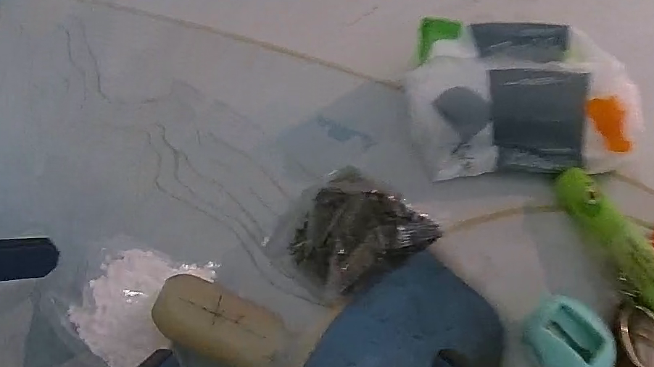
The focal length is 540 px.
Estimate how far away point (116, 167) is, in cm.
28.2
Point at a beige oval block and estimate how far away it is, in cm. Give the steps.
Position in the image: (218, 322)
Opposite edges: (210, 360), (238, 296)
Span in the image = sqrt((238 - 210)^2 + (360 - 296)^2) = 70 px
Physical span: about 2.6 cm
Distance from the camera = focal length * physical span / span in the image = 540 * 2.6 / 70 = 20.1 cm
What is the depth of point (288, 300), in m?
0.227
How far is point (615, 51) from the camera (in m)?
0.288
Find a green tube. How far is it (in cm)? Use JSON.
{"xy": [626, 246], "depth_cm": 19.5}
